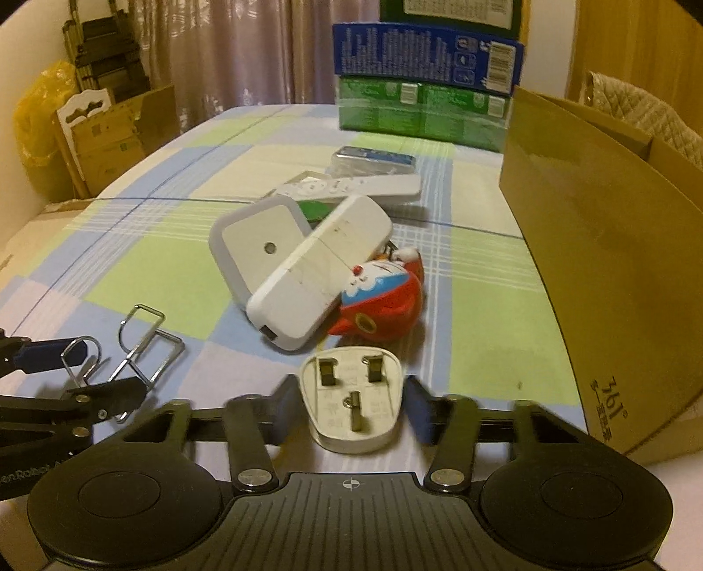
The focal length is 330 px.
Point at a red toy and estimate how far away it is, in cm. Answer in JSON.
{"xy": [382, 298], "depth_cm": 16.1}
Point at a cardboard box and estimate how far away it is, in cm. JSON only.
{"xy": [604, 201], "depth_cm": 13.8}
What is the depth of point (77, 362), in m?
0.160
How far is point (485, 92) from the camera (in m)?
0.376
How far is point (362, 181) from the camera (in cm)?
28.4
